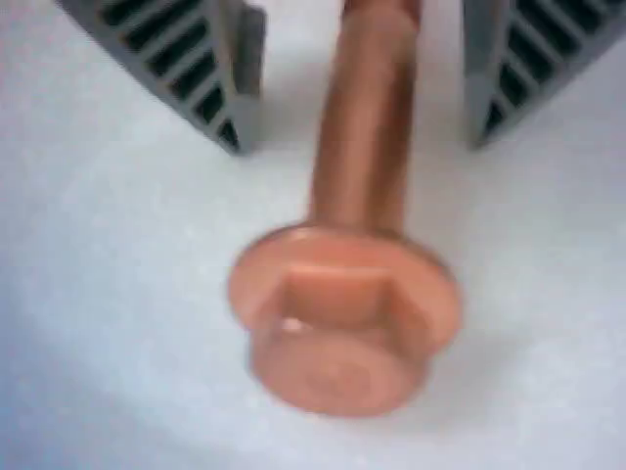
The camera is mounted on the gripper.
How far does the camera sit from the surface at (444, 151)? Reply in plain English.
About 10.6 cm.

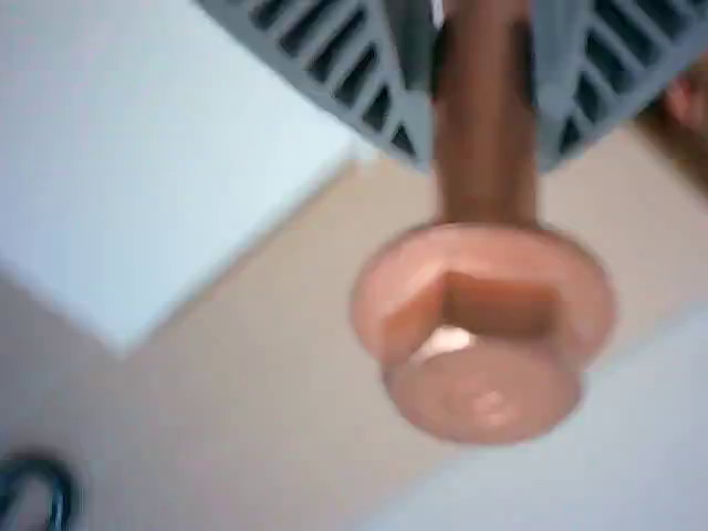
How far does the camera sit from the surface at (329, 513)? Reply in plain English.
About 31.1 cm.

